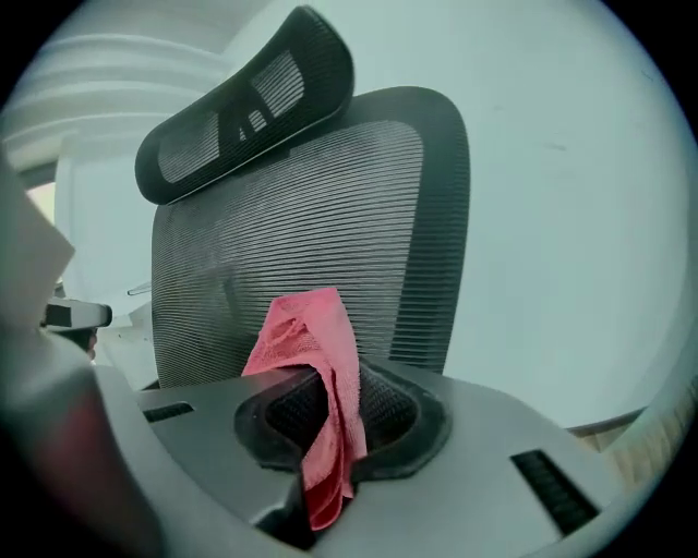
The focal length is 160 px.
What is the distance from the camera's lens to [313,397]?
77 mm

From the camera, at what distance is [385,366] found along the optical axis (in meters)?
0.08

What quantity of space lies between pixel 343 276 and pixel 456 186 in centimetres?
12.0

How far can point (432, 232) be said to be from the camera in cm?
12.0

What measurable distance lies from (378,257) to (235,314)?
0.568ft

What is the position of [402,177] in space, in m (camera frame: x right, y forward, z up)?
(0.047, 0.127, 0.087)

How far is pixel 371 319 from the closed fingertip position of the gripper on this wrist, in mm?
42

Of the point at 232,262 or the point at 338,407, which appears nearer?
the point at 338,407

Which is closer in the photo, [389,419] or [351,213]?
[389,419]

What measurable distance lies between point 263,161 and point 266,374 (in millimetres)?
207

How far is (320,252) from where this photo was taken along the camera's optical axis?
14.6cm

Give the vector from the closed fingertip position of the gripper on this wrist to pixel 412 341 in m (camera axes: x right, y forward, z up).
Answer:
(0.058, 0.015, 0.001)

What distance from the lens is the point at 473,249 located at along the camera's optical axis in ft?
0.36

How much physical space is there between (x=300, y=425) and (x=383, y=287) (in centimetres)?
11.0

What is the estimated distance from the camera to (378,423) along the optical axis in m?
0.07

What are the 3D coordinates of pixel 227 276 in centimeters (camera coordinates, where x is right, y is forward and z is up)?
(-14.8, 17.4, 0.0)

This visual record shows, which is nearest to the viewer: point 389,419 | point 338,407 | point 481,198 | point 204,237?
point 389,419

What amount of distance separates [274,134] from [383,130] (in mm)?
113

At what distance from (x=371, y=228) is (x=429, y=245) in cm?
5.0

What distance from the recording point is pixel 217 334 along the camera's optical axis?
0.556 ft

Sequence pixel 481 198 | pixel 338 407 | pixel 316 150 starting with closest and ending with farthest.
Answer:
pixel 338 407, pixel 481 198, pixel 316 150

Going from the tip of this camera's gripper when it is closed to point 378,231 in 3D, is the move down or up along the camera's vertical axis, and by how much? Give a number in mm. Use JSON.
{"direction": "up", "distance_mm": 91}

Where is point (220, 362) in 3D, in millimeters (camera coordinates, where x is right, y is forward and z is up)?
(-164, 165, -111)

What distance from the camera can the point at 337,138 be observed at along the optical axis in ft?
0.44

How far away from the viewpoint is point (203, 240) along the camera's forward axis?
0.613ft

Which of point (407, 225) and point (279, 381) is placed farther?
point (407, 225)

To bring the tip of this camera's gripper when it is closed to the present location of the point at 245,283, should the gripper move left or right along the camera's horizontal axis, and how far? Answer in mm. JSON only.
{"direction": "left", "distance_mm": 108}
